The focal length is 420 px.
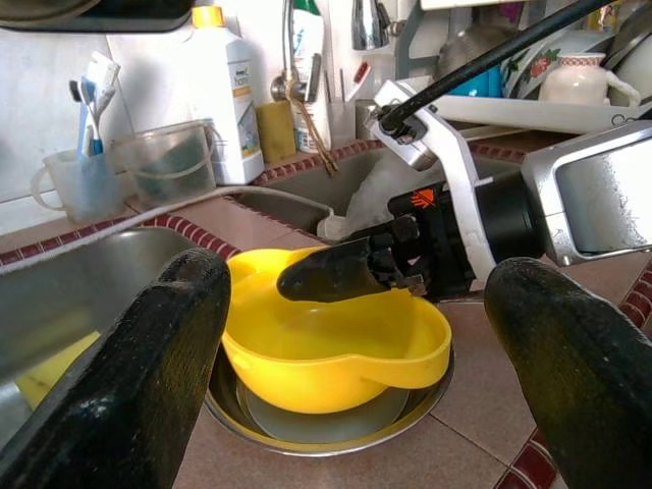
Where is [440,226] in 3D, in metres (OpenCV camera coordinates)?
(0.058, -0.008, 0.212)

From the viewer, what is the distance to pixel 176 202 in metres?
0.51

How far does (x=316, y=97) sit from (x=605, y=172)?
1.817 ft

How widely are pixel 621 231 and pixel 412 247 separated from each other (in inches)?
3.64

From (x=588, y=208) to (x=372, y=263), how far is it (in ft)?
0.33

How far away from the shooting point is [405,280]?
0.21 meters

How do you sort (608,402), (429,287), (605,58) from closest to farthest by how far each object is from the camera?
1. (608,402)
2. (429,287)
3. (605,58)

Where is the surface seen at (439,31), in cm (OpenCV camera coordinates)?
(21.9, -41.2, 80.2)

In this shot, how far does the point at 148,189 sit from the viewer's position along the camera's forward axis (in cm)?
49.2

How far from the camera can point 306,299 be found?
0.803 ft

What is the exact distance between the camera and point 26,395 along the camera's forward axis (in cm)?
43.0

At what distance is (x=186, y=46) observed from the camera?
0.52 metres

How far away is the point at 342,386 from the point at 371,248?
6.9cm

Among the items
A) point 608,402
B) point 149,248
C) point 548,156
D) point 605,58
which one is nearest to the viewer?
point 608,402

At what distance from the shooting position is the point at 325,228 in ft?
2.25

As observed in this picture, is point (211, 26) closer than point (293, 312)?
No

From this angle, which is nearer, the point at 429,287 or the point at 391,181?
the point at 429,287

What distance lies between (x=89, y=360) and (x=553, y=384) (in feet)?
0.26

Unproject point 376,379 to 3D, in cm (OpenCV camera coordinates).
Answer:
(2.2, 6.3, 18.7)

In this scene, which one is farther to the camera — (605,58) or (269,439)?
(605,58)

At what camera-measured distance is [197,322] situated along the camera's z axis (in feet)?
0.26

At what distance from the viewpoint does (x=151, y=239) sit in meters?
0.50

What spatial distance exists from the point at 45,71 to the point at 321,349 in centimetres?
47.4
